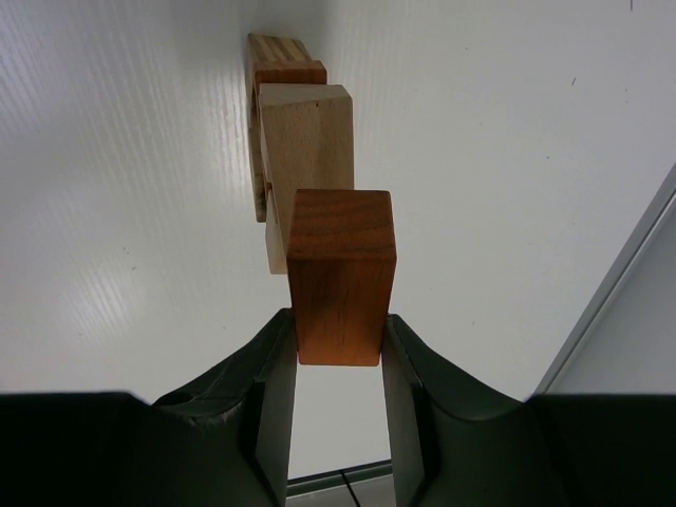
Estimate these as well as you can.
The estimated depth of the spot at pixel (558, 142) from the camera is 12 in.
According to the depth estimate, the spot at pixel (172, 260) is 12 in from the camera.
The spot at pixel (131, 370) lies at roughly 14 in from the camera.
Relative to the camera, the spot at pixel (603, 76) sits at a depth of 11 in.
